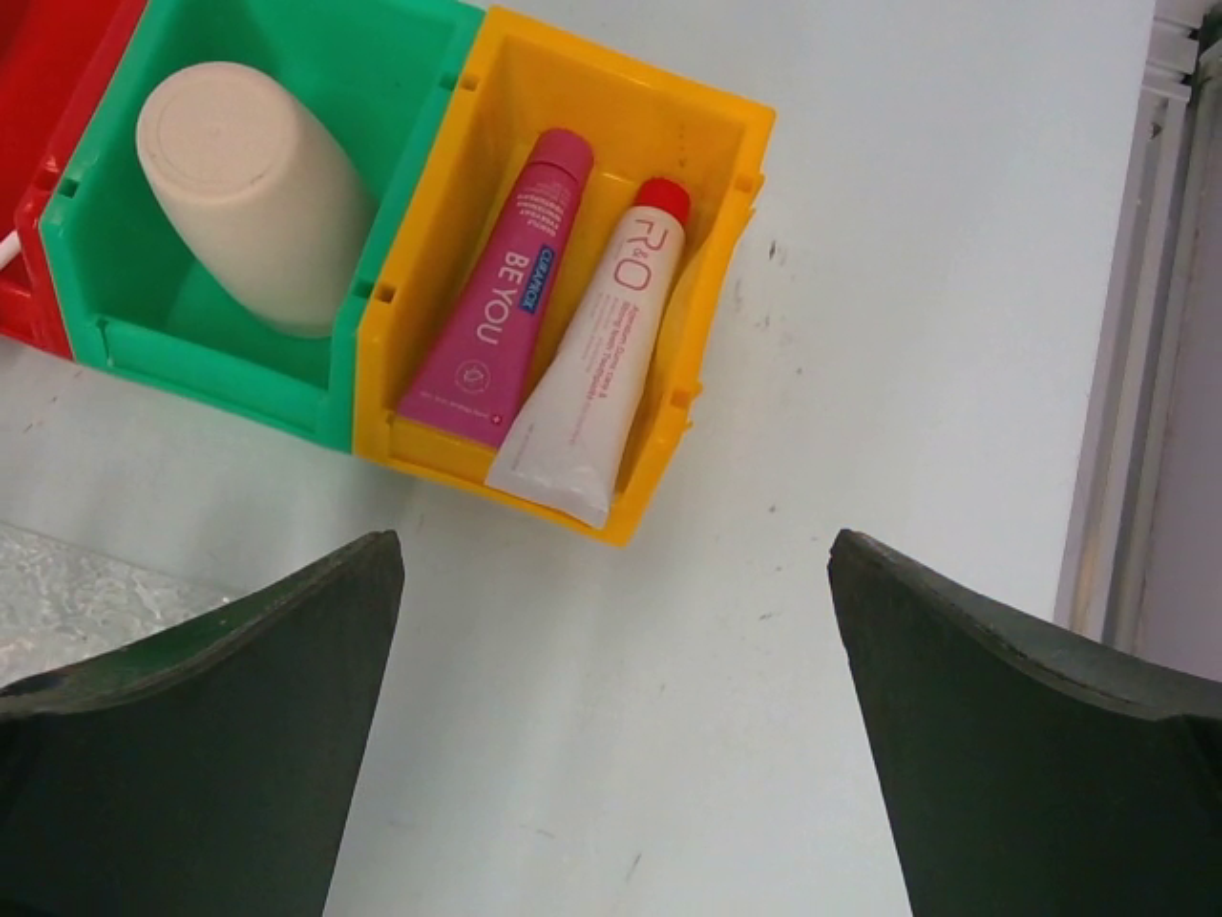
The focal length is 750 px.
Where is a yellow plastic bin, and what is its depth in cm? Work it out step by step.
Pixel: (531, 77)
Endpoints: (479, 494), (641, 63)
Span in pixels = √((641 − 479)² + (494 − 63)²) = 460 px
Physical span ≈ 18.1 cm
Distance = focal length × physical span ÷ span in pixels = 750 × 18.1 ÷ 460 = 29.5 cm
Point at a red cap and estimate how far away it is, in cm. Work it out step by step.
Pixel: (659, 191)
Endpoints: (640, 187), (689, 208)
Span in pixels = √((689 − 640)² + (208 − 187)²) = 53 px
Physical span ≈ 2.4 cm
Distance = focal length × physical span ÷ span in pixels = 750 × 2.4 ÷ 53 = 34.0 cm
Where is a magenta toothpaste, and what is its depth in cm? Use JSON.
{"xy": [464, 392], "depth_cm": 29.7}
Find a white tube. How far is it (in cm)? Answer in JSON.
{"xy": [558, 459], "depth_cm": 28.9}
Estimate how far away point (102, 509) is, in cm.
32.7
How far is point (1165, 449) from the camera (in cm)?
39.8
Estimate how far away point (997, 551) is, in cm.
35.1
